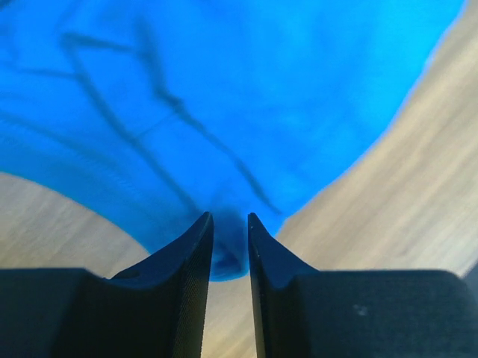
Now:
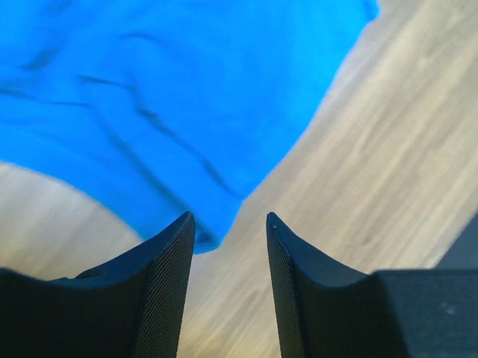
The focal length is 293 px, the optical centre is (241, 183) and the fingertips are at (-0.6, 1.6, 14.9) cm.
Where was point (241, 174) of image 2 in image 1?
[288, 186]
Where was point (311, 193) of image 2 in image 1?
[359, 202]
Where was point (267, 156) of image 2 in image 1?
[327, 167]
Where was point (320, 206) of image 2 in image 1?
[364, 216]
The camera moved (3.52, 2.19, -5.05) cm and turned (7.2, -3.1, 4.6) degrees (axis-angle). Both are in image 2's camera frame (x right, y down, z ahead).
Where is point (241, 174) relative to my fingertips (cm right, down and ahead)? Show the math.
Same point in image 1: (288, 186)
Lens distortion: small
With the camera's turn undone = (288, 186) rotated by (-7.2, 3.1, -4.6) degrees = (306, 219)
Disparity in x = 306 - 241 = 65 px
Pixels from centre = 306 - 241 = 65 px
Depth = (focal length * move right - pixels from centre * move ahead) / disparity = (293 * 3.52 - 65 * (-5.05)) / 65 = (1031.36 - (-328.25)) / 65 = 1359.61 / 65 = 20.9 cm
Right of the camera = (x - centre x) * depth / focal length = (241 - 241) * 20.9 / 293 = 0.0 cm
Down from the camera = (y - centre y) * depth / focal length = (174 - 183) * 20.9 / 293 = -0.6 cm
Offset = (right, down, depth) - fingertips = (0.0, -0.6, 20.9) - (-0.6, 1.6, 14.9) = (0.6, -2.2, 6.0) cm
Between the fingers? no
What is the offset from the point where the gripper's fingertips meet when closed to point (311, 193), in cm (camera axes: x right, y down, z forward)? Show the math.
Same point in image 1: (359, 202)
Lens distortion: small
With the camera's turn undone = (359, 202) rotated by (-7.2, 3.1, -4.6) degrees = (382, 230)
Disparity in x = 382 - 311 = 71 px
Pixels from centre = 382 - 241 = 141 px
Depth = (focal length * move right - pixels from centre * move ahead) / disparity = (293 * 3.52 - 141 * (-5.05)) / 71 = (1031.36 - (-712.05)) / 71 = 1743.41 / 71 = 24.6 cm
Right of the camera = (x - centre x) * depth / focal length = (311 - 241) * 24.6 / 293 = 5.9 cm
Down from the camera = (y - centre y) * depth / focal length = (193 - 183) * 24.6 / 293 = 0.8 cm
Offset = (right, down, depth) - fingertips = (5.9, 0.8, 24.6) - (-0.6, 1.6, 14.9) = (6.5, -0.8, 9.7) cm
Between the fingers? no
